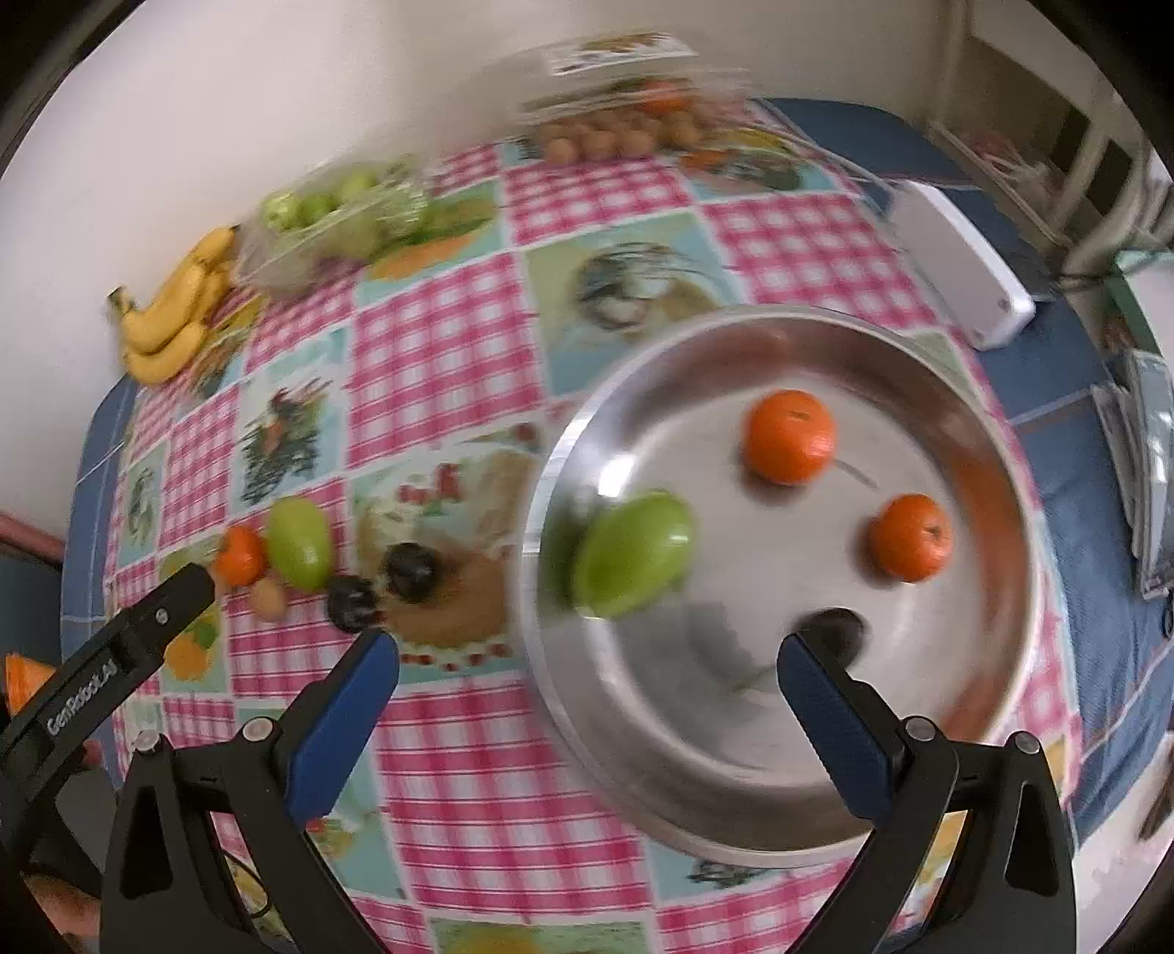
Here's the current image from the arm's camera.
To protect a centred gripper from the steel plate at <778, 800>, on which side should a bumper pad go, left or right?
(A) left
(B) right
B
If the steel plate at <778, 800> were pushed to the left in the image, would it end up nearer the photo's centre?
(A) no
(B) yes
B
